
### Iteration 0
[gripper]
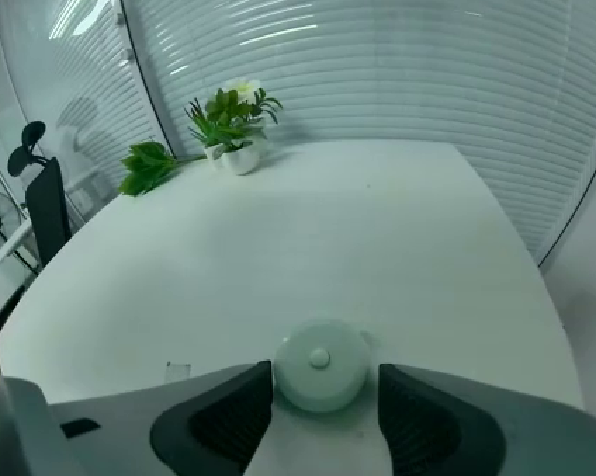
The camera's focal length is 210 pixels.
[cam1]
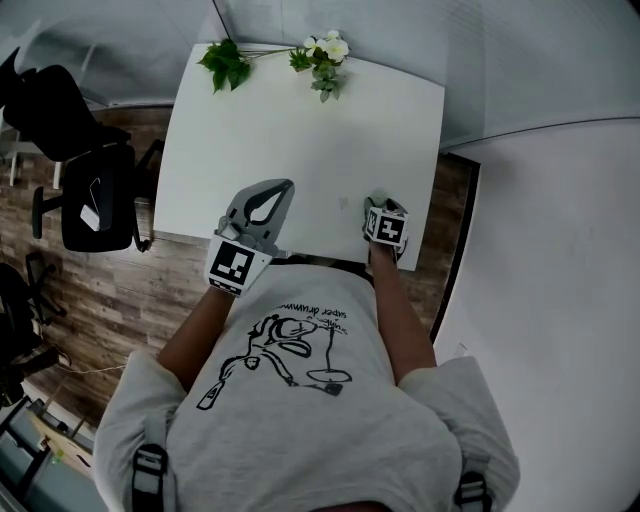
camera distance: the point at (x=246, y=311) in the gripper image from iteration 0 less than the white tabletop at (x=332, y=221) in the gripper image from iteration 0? Yes

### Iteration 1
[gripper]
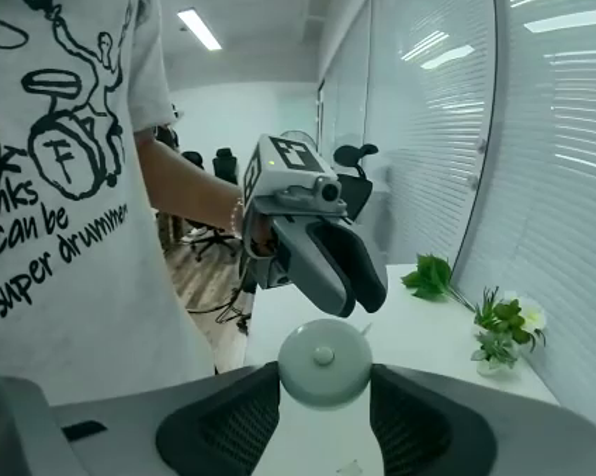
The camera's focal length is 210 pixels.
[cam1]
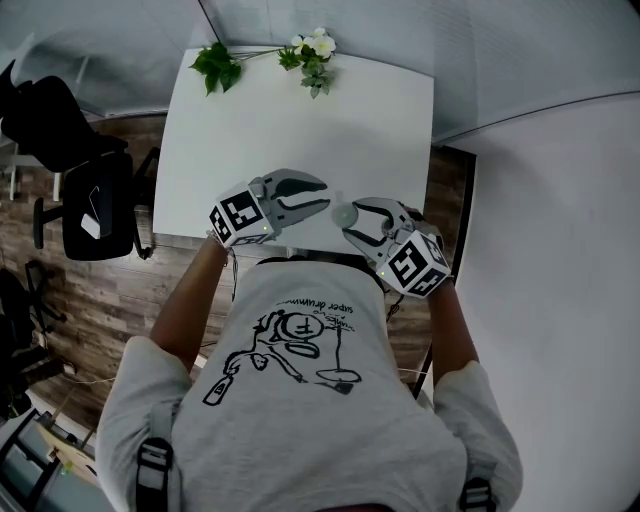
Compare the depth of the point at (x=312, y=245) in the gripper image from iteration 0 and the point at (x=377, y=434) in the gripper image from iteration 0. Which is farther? The point at (x=312, y=245) in the gripper image from iteration 0

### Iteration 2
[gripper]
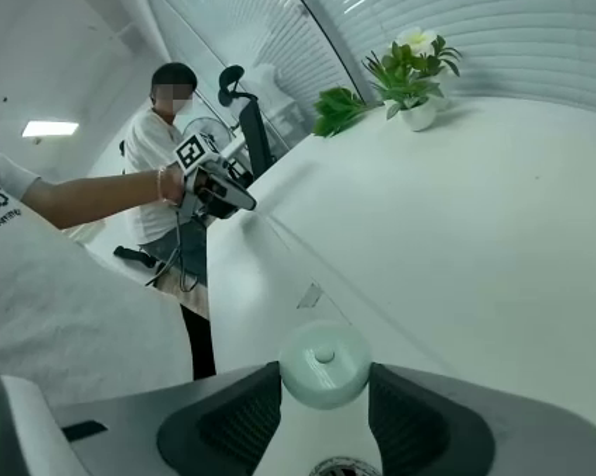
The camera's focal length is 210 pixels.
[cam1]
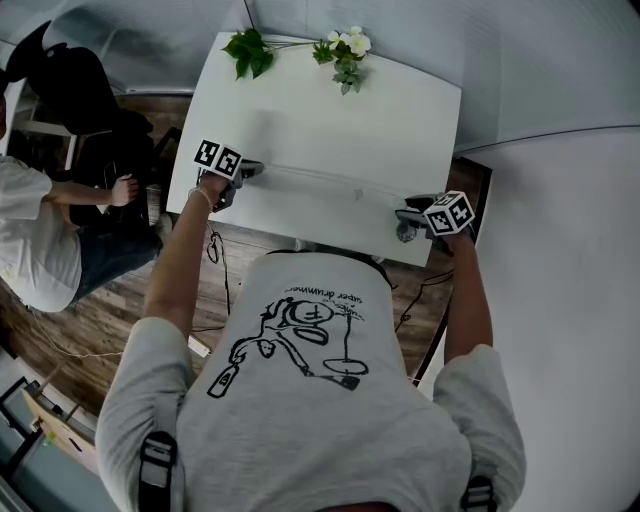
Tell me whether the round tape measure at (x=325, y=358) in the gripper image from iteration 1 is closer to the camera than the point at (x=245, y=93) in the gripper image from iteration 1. Yes
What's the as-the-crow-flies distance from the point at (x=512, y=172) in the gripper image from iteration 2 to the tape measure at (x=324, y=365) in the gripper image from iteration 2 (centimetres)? About 25.5 centimeters
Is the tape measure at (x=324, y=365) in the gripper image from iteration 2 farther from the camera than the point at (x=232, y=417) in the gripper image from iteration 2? Yes
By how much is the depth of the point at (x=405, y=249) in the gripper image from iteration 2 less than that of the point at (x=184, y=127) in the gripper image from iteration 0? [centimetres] 35.3 centimeters
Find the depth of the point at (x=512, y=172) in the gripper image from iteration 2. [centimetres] About 15.5 centimeters
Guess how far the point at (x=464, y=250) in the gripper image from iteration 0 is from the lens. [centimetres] About 13.4 centimeters
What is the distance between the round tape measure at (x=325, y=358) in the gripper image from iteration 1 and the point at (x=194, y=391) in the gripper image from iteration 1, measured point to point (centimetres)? About 5.8 centimeters
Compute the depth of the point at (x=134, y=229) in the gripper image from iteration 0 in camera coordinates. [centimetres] About 30.9 centimeters
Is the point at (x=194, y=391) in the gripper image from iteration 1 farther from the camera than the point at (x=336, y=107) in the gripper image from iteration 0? No
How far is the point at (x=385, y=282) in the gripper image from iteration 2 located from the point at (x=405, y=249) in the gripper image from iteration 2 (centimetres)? About 3.9 centimeters
